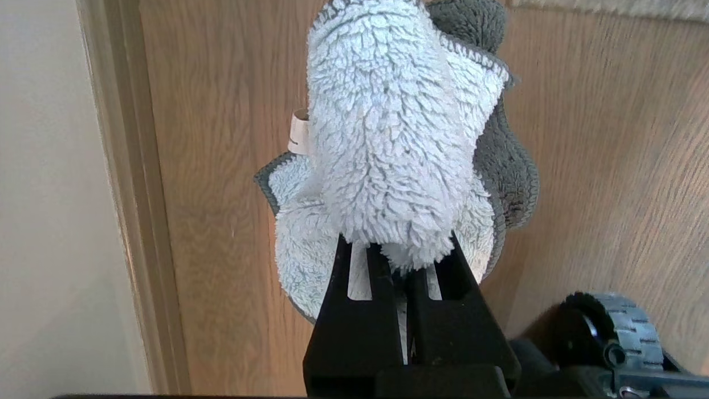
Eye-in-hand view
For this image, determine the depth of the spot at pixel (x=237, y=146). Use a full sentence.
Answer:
The distance from the camera to the spot at pixel (x=237, y=146) is 18.1 inches.
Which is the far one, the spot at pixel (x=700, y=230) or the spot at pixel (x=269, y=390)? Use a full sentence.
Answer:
Between the spot at pixel (x=700, y=230) and the spot at pixel (x=269, y=390), the greater distance from the camera belongs to the spot at pixel (x=269, y=390).
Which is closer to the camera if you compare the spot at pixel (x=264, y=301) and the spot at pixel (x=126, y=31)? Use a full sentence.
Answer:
Between the spot at pixel (x=264, y=301) and the spot at pixel (x=126, y=31), the one more in the foreground is the spot at pixel (x=126, y=31).
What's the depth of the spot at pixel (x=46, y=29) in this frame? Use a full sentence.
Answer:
The distance from the camera to the spot at pixel (x=46, y=29) is 12.0 inches.
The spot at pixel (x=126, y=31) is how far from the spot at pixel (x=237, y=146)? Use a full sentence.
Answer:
The real-world distance between the spot at pixel (x=237, y=146) and the spot at pixel (x=126, y=31) is approximately 6.3 inches.
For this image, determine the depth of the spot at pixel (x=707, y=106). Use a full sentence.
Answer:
The camera is separated from the spot at pixel (x=707, y=106) by 17.0 inches.
